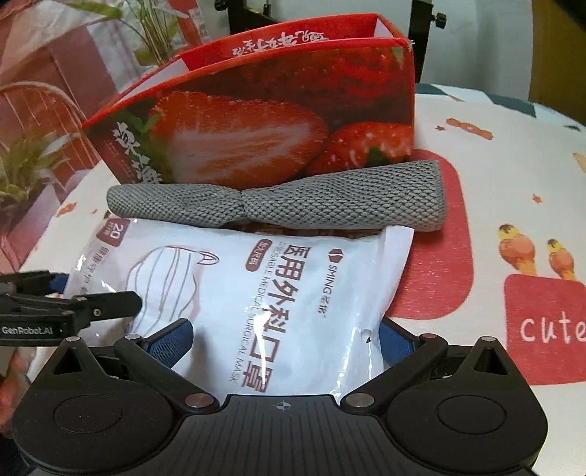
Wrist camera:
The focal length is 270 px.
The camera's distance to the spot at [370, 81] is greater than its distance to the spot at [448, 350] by 5.0 cm.
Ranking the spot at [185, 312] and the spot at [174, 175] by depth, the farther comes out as the spot at [174, 175].
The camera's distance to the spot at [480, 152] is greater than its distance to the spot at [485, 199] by 3.2 cm.
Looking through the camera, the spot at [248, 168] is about 21.4 cm away.
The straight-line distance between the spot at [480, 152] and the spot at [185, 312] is 30.4 cm.
